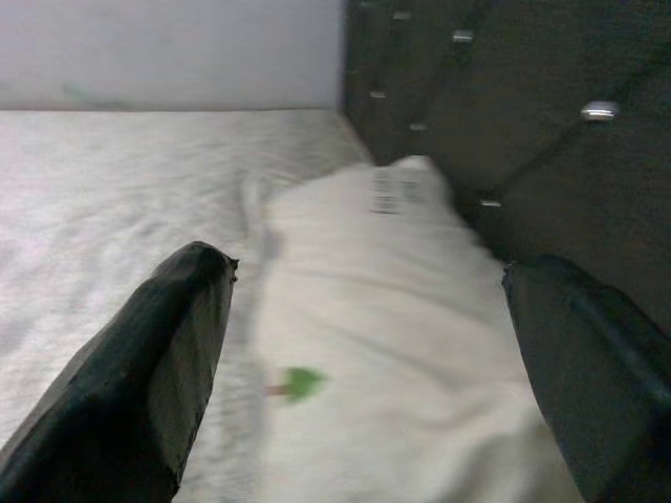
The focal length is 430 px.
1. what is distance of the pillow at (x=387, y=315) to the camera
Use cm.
39
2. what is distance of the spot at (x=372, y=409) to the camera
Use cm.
33
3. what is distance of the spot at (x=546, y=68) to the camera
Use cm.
44
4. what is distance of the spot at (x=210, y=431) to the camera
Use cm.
46
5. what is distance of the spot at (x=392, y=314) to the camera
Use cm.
39
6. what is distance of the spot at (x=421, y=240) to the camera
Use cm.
47
